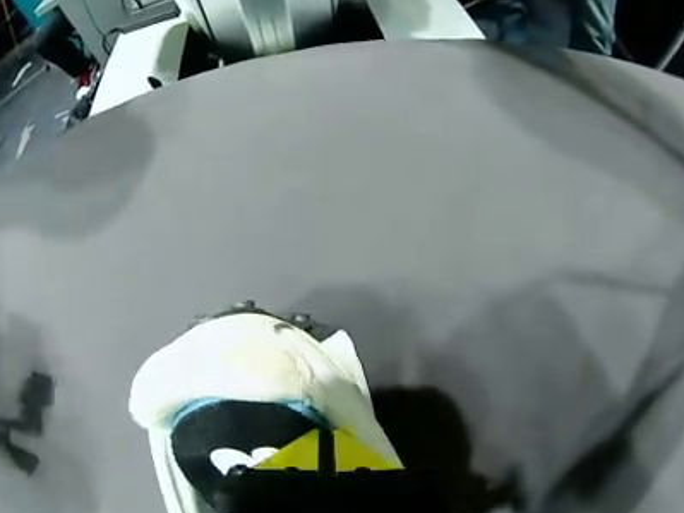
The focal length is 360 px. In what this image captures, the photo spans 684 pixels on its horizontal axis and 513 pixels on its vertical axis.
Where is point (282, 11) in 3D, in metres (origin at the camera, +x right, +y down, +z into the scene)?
(-0.097, -0.410, 0.497)

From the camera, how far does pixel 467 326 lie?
0.199 m

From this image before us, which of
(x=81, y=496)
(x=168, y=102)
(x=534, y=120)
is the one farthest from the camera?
(x=168, y=102)

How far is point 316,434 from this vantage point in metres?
0.095

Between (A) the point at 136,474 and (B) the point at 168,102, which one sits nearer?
(A) the point at 136,474

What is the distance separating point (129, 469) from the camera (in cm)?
17.5

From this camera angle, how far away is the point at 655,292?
7.85 inches

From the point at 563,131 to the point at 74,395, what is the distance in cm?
42.7

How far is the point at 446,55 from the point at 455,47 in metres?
0.019

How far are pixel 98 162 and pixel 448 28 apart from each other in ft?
2.187

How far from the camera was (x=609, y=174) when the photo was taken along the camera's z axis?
0.769 ft

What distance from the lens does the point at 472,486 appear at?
0.546ft

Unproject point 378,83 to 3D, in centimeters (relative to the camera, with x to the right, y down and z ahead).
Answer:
(2.8, -14.0, 26.8)

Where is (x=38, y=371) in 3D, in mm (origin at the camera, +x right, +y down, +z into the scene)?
(-238, 80, 198)

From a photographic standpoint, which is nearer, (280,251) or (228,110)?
(280,251)

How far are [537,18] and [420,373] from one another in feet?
4.255

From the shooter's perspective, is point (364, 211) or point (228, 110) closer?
point (364, 211)

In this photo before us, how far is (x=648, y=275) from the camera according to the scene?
0.204 metres

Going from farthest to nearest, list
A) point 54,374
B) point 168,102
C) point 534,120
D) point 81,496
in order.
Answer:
point 168,102 > point 534,120 > point 54,374 > point 81,496

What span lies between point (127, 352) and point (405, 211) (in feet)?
0.663

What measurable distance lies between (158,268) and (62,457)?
16.4 centimetres

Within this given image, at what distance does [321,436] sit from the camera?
0.095m

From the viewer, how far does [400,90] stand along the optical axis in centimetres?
26.4
